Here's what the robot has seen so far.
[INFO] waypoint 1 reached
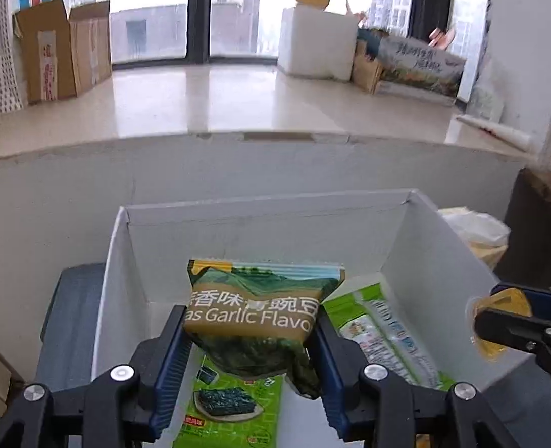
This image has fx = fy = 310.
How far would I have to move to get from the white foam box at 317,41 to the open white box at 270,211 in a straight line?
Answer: 565 mm
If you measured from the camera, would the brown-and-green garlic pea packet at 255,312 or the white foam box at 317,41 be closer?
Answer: the brown-and-green garlic pea packet
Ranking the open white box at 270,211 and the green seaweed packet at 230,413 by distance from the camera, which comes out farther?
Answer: the open white box
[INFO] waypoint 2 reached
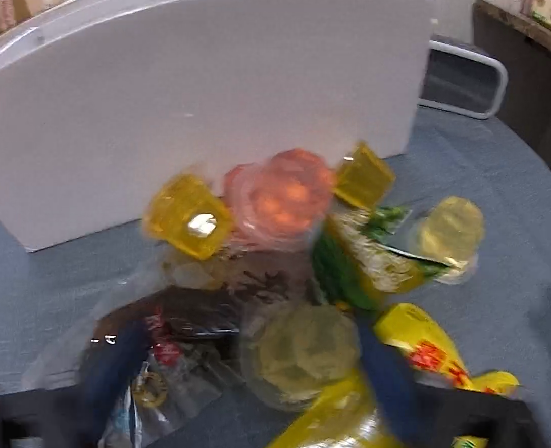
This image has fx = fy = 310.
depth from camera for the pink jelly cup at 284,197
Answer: 137 mm
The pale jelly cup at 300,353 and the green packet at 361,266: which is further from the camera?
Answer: the green packet
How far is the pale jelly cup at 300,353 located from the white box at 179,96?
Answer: 121 mm
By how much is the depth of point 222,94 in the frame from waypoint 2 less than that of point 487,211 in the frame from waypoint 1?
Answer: 425 mm
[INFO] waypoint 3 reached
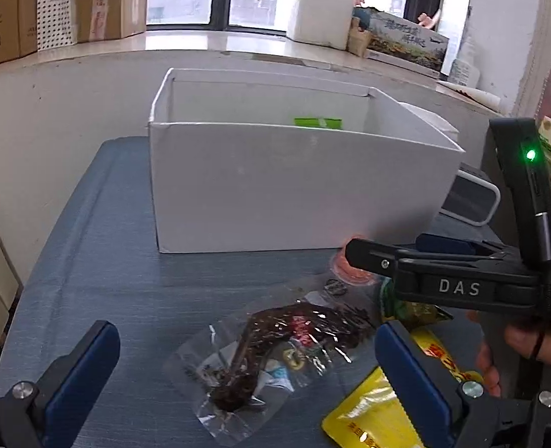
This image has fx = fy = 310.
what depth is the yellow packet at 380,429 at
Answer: 158 mm
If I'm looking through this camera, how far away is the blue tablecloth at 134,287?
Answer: 224 mm
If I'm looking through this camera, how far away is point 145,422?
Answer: 145 mm
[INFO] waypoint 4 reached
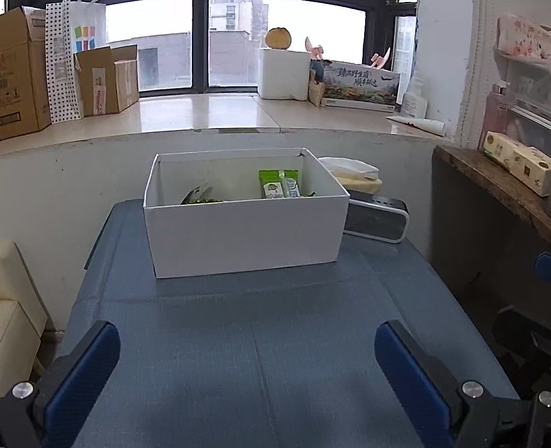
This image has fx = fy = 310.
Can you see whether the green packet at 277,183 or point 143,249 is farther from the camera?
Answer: the green packet at 277,183
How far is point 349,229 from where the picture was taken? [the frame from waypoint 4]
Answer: 563 mm
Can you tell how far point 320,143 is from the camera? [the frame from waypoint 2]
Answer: 186 mm
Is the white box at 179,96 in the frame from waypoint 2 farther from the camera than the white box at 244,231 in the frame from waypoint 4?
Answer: no
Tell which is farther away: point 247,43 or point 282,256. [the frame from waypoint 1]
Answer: point 247,43
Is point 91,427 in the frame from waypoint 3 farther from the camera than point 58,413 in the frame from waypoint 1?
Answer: yes
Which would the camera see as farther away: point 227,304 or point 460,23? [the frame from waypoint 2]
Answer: point 460,23
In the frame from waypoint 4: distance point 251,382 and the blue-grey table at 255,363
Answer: 25 mm
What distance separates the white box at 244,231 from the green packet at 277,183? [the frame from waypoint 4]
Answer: 195 mm
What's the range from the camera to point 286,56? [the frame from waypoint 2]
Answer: 134 mm
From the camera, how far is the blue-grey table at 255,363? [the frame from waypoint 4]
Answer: 325 mm
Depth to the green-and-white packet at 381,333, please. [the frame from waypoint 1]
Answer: 279 mm
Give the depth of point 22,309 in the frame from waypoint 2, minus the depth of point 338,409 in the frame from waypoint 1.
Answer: 63 mm
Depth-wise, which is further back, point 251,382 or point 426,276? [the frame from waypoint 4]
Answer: point 426,276
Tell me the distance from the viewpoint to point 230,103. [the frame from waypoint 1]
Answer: 452 mm
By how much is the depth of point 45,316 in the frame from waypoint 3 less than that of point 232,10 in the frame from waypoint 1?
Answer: 534 mm
